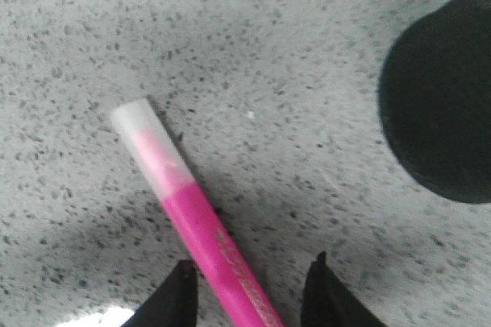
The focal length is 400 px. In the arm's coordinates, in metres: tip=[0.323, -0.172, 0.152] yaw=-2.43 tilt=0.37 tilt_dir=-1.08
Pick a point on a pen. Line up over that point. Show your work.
Pen: at (212, 258)
Going straight down, the gripper lands at: (243, 269)
Gap right in the image ≈ -0.012 m
Gap up in the image ≈ 0.003 m
Image right, in the arm's axes = (cos(yaw), sin(yaw)) = (cos(-2.43), sin(-2.43)) = (-0.757, -0.653)
Image up, in the arm's axes = (-sin(yaw), cos(yaw)) = (0.653, -0.757)
Move = gap right × image right + gap up × image up = -0.012 × (-0.757, -0.653) + 0.003 × (0.653, -0.757) = (0.011, 0.006) m
Goal = tip + move = (0.323, -0.172) + (0.011, 0.006) = (0.334, -0.166) m
Length of the move = √(0.011² + 0.006²) = 0.013 m
Already lined up (within 0.02 m)? 0.013 < 0.02, so yes
